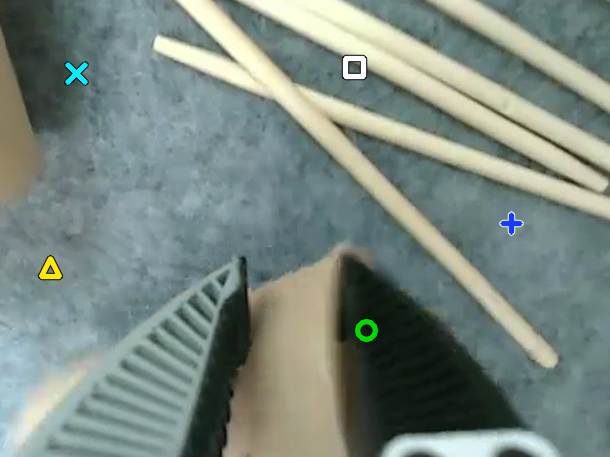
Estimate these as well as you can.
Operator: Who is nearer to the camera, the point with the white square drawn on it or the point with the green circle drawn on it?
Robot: the point with the green circle drawn on it
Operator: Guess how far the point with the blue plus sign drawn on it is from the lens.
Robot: about 15.9 centimeters
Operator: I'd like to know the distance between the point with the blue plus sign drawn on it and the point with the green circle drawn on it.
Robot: about 7.3 centimeters
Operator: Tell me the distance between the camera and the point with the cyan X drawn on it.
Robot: about 14.0 centimeters
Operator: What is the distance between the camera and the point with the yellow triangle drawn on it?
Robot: about 16.0 centimeters
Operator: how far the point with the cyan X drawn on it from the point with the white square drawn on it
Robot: about 6.8 centimeters
